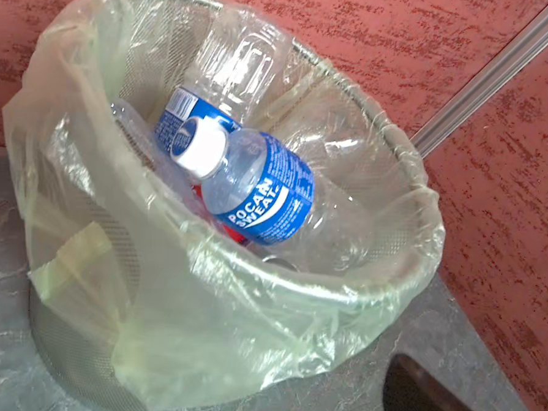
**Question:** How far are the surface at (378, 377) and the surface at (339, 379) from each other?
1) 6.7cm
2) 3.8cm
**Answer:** 1) 6.7cm

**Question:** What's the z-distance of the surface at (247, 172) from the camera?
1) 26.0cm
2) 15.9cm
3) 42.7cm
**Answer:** 1) 26.0cm

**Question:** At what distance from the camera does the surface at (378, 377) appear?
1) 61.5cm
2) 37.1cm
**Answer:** 1) 61.5cm

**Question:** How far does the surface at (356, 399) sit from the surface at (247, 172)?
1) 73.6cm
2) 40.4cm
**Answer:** 2) 40.4cm

